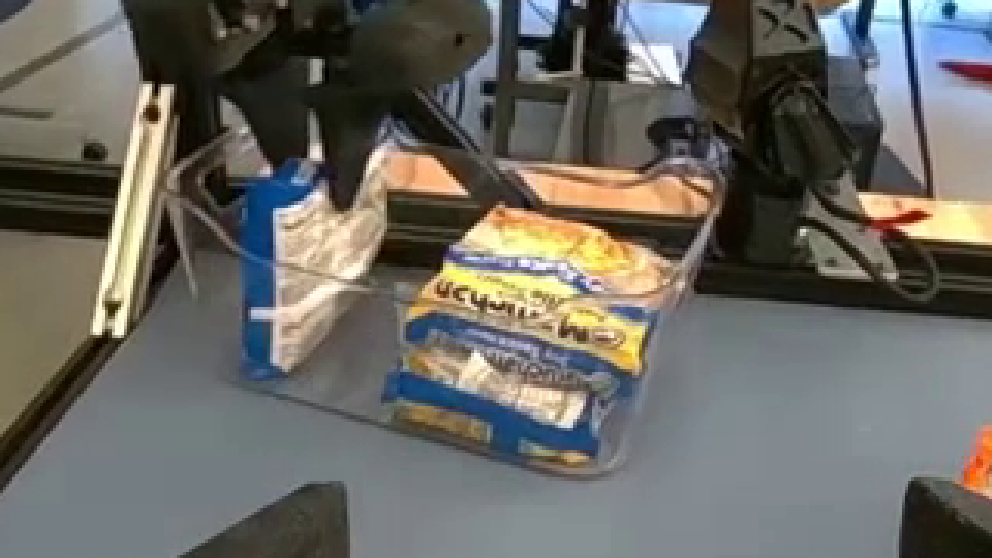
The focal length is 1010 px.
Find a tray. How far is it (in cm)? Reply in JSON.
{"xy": [571, 441], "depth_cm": 47.2}
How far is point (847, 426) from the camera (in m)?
0.532
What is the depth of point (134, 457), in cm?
47.2
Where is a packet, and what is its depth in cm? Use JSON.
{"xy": [308, 246], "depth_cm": 51.0}
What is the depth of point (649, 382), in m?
0.553
